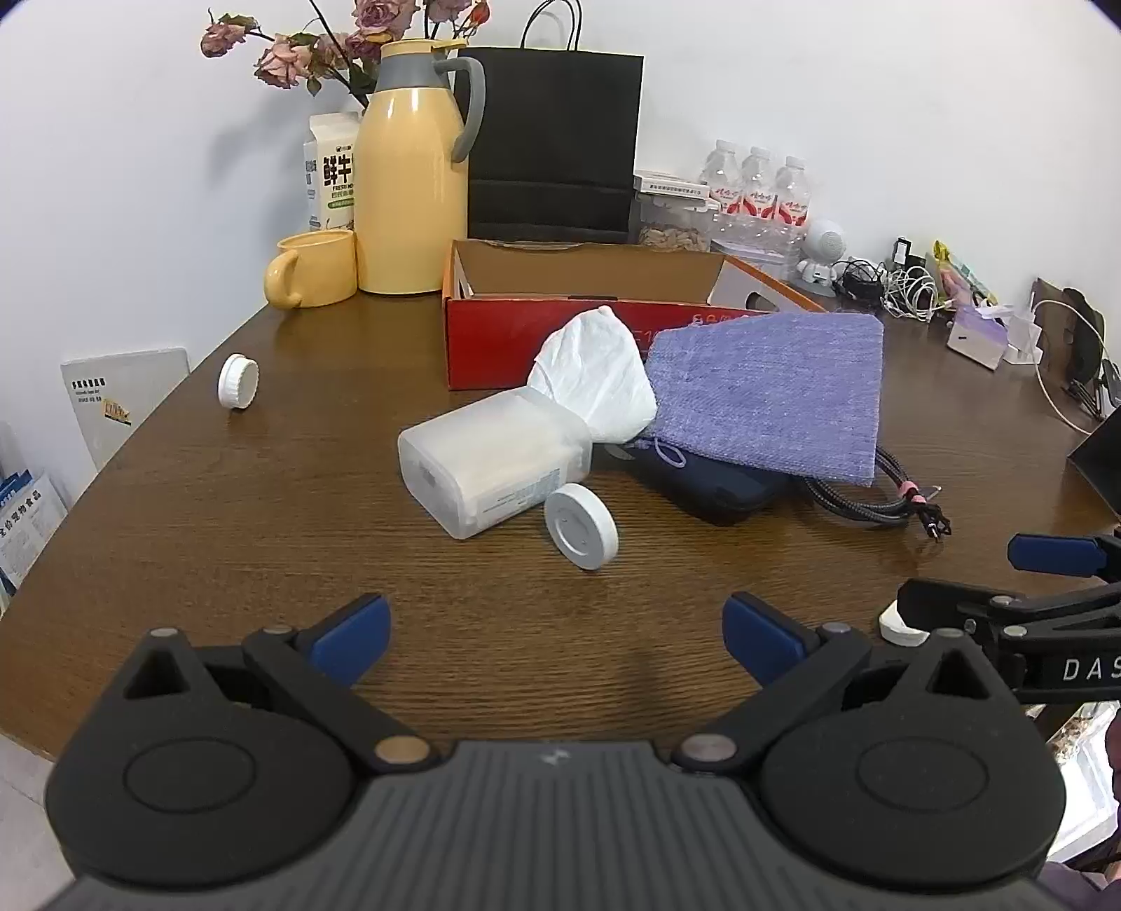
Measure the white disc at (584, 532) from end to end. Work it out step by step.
Actual size ≈ 3.9 cm
Endpoints: (556, 490), (605, 563)
Apparent size = √((605 - 556)² + (563 - 490)²) = 88 px
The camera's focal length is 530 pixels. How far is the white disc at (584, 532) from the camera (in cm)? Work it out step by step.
Distance from the camera = focal length · actual size / apparent size = 530 · 3.9 / 88 = 23.5 cm
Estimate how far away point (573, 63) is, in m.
0.549
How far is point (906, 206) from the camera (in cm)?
75.5
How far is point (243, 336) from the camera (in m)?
0.472
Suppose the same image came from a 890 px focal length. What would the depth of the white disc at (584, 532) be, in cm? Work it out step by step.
Distance from the camera = focal length · actual size / apparent size = 890 · 3.9 / 88 = 39.4 cm
